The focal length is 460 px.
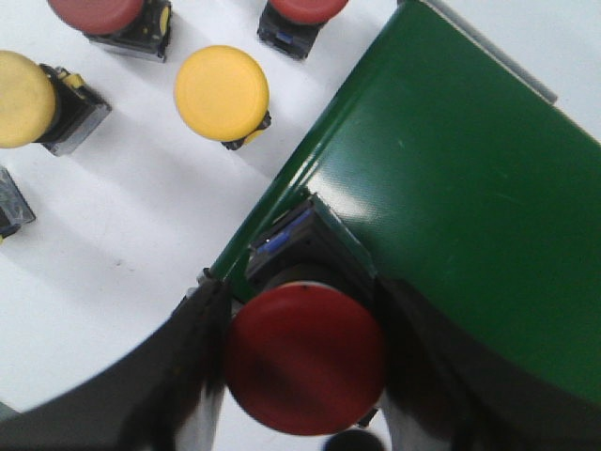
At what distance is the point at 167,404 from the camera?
0.069 m

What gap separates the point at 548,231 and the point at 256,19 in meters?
0.184

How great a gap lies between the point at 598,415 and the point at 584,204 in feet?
0.572

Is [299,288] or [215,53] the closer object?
[299,288]

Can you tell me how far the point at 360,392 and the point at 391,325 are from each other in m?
0.017

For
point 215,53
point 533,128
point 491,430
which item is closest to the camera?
point 491,430

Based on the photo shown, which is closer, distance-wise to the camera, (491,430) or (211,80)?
(491,430)

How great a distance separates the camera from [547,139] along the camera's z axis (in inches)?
8.11

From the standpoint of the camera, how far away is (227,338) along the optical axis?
10.6cm

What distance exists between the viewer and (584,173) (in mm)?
209

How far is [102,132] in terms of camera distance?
10.02 inches

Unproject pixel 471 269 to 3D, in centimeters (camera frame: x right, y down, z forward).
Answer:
(7.7, 2.9, 21.0)

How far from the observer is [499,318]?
21.4 centimetres

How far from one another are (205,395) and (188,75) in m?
0.130

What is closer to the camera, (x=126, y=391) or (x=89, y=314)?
(x=126, y=391)

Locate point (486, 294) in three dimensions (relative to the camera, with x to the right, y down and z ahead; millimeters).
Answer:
(85, 41, 212)

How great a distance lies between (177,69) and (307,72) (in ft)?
0.237

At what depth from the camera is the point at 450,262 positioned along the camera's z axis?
0.684ft

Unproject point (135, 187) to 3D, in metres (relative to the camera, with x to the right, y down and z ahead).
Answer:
(-0.093, -0.010, 0.259)

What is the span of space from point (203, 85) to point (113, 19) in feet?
0.137

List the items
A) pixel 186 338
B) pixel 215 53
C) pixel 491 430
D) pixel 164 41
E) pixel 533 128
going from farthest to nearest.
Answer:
1. pixel 164 41
2. pixel 533 128
3. pixel 215 53
4. pixel 186 338
5. pixel 491 430

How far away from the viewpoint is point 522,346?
0.709ft

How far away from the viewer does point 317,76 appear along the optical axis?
261 millimetres
